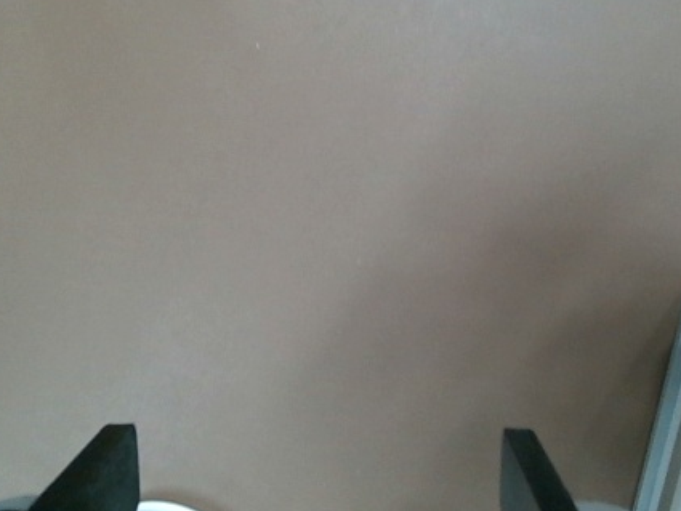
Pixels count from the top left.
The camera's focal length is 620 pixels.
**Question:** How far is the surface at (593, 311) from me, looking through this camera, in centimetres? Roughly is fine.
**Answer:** 43

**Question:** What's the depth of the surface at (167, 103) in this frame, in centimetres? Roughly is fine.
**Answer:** 45

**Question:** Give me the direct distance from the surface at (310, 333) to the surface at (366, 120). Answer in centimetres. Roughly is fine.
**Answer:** 17

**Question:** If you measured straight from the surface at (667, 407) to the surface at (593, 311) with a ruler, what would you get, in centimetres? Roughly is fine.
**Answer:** 8

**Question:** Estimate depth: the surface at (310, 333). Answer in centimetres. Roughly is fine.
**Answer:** 48

